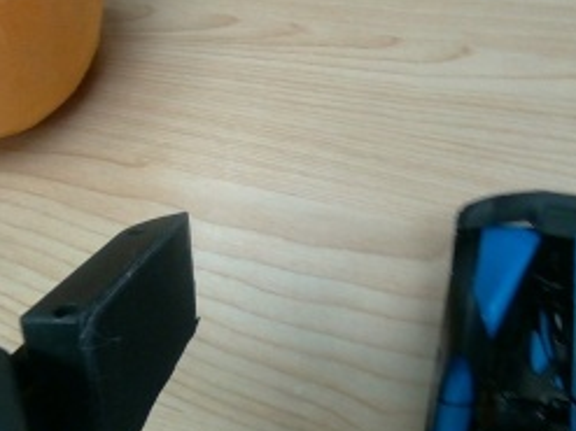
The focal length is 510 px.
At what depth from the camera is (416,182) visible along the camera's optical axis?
0.631 ft

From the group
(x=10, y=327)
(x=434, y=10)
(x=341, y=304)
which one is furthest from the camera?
(x=434, y=10)

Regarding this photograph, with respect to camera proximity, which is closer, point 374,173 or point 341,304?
point 341,304

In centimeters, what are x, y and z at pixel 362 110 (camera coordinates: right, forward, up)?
(3.3, 21.6, 4.5)

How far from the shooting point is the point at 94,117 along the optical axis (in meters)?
0.244

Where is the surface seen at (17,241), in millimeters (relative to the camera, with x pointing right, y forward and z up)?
(-107, 214, -10)

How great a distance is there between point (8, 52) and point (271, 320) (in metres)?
0.136

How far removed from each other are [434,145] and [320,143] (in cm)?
4.7

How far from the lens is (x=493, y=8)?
23.5 centimetres

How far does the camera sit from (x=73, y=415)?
0.070 m

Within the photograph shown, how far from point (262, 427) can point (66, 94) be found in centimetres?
16.6

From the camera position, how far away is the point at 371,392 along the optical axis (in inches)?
6.13

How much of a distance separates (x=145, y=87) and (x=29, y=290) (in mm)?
105

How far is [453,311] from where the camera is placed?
0.455ft

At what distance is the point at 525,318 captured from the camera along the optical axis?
0.128m

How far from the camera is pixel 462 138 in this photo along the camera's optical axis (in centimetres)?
19.9

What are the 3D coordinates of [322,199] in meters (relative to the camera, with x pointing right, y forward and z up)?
(0.014, 0.197, 0.006)

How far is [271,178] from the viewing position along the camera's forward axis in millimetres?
206

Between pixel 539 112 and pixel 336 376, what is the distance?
5.24 inches

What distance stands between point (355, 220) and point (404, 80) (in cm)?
7.4

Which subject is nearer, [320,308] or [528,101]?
[320,308]

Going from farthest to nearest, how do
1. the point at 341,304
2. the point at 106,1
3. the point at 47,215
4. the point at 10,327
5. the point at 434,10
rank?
the point at 106,1
the point at 434,10
the point at 47,215
the point at 10,327
the point at 341,304
